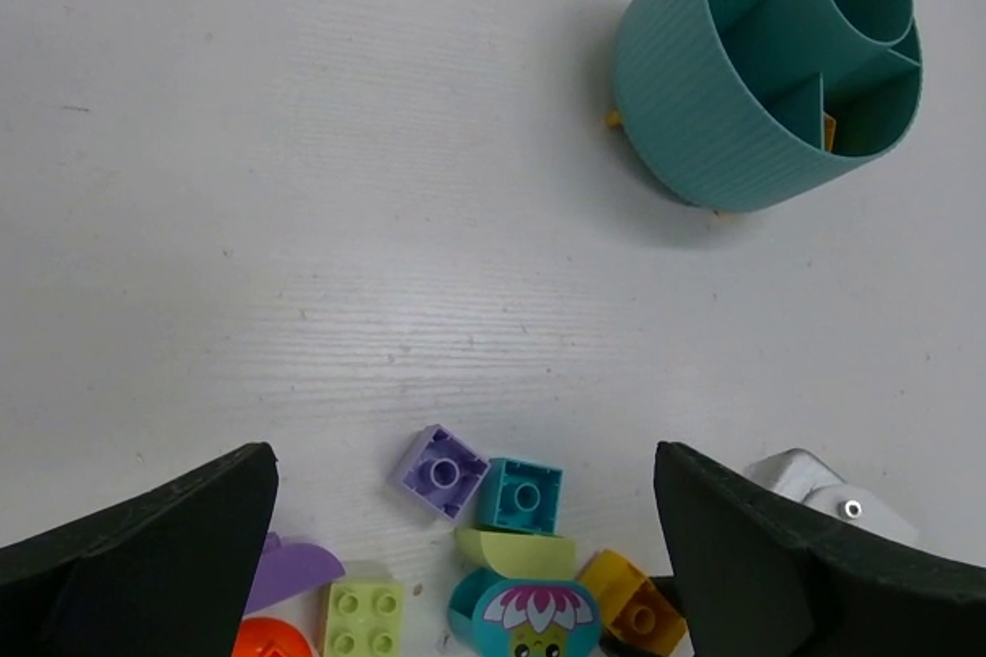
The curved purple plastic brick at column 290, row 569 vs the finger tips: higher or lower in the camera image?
lower
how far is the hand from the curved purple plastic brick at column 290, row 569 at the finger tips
5 in
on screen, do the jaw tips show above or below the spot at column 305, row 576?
above
